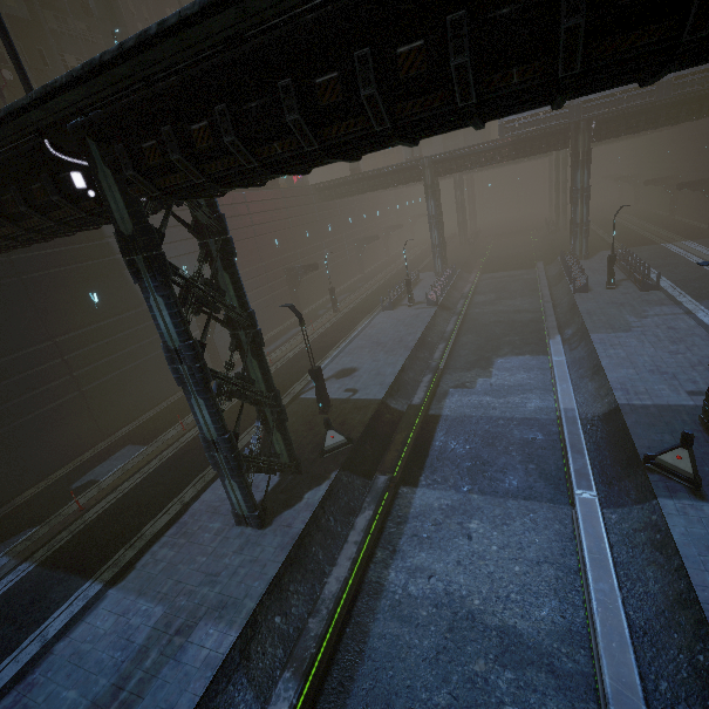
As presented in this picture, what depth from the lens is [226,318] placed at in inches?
490

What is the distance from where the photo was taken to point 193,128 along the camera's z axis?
699cm

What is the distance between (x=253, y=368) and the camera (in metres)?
13.2

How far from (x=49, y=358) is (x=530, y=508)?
2222 cm

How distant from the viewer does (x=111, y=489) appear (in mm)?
16410

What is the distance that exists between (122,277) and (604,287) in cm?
3258

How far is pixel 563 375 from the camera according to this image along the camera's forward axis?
59.3 feet

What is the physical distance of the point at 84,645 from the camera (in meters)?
10.0

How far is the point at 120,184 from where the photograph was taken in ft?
28.4

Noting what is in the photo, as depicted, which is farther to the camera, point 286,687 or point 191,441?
point 191,441

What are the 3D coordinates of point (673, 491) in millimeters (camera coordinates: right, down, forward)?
(9091, 3898, 10508)

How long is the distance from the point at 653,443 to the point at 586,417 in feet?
11.3

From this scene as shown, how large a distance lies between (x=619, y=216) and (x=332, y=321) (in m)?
49.9

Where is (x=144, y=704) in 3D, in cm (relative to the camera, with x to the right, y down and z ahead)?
(-463, 774, 842)

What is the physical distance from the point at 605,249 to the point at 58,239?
45.4 m

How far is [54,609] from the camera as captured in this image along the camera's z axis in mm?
11270

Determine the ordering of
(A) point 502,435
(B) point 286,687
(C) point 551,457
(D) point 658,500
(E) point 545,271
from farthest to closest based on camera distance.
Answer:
(E) point 545,271
(A) point 502,435
(C) point 551,457
(D) point 658,500
(B) point 286,687

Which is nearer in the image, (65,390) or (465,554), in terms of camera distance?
(465,554)

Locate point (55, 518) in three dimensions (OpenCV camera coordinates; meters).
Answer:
(-12.01, 6.59, 15.36)

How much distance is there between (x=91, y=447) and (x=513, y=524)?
830 inches

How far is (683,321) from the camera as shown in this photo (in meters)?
19.9

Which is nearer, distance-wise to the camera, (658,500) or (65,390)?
(658,500)

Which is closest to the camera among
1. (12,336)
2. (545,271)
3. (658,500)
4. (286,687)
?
(286,687)
